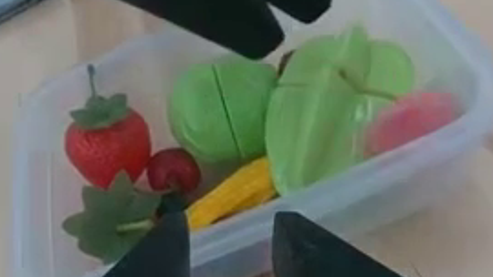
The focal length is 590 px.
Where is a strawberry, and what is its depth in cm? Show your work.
Location: (106, 137)
Edge pixels: (76, 111), (143, 171)
Span in the image = √((143 - 76)² + (171 - 111)²) = 90 px
Physical span ≈ 3.7 cm
Depth = focal length × physical span / span in the image = 590 × 3.7 / 90 = 24.3 cm
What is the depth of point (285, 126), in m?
0.223
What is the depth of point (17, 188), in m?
0.230
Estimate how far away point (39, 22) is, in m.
0.432
